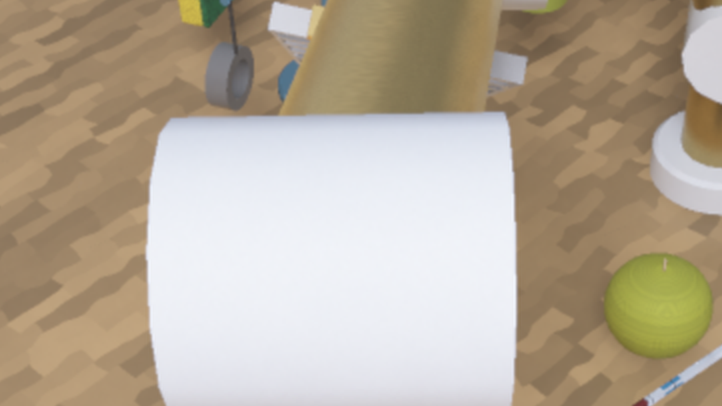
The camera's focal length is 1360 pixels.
**Question:** Point x=341, y=161 to point x=639, y=301, how far (feet)? Tell me briefly.
**Answer:** It's about 2.3 feet.

**Question:** Report the depth value at point x=341, y=161. I need it in feet. Tell me briefly.
**Answer:** Approximately 1.1 feet.

**Question:** Is point x=637, y=43 or point x=639, y=301 the nearer one? Tell me briefly.
**Answer:** Point x=639, y=301 is closer.

**Question:** Depth reading at point x=613, y=7 (feet)? Tell me briefly.
**Answer:** Roughly 4.6 feet from the viewpoint.

**Question:** What's the depth to point x=673, y=147 (feet)? Tell me briefly.
**Answer:** It's about 3.9 feet away.

**Question:** What is the distance between point x=161, y=17 and point x=613, y=7, measured point to point (feet)? Tell me briefly.
**Answer:** The distance is about 1.5 feet.

**Question:** Give the 3D distance separating point x=673, y=147 and point x=637, y=43. I need it in feet. Tell me briefly.
**Answer:** Best guess: 0.7 feet.

**Question:** Compute the depth of point x=161, y=17 in camera coordinates. I need it in feet. Tell me briefly.
**Answer:** Roughly 4.6 feet from the viewpoint.

